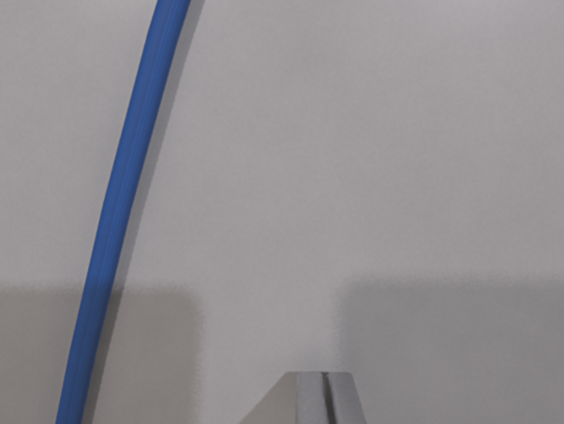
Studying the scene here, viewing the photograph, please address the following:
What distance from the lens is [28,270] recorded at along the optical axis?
0.096 metres

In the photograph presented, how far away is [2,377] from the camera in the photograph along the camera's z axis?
10.2 cm

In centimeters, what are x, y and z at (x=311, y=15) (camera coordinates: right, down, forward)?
(0.6, -3.9, 8.4)

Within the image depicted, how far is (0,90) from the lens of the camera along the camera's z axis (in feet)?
0.292

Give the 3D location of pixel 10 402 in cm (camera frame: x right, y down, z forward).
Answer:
(-6.5, 4.6, 10.3)

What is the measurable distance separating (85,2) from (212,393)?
0.290 feet

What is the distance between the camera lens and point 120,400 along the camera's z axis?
0.336 ft

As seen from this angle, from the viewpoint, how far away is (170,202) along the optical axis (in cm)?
9.2

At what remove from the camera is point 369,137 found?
8.9 centimetres

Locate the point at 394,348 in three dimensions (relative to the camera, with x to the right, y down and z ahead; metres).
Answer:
(0.027, 0.032, 0.098)

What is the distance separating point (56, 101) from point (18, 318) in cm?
5.0

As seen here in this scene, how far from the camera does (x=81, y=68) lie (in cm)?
8.8

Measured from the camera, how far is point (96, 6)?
85 millimetres

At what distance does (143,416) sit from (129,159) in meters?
0.062

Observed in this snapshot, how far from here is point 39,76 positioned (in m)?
0.088
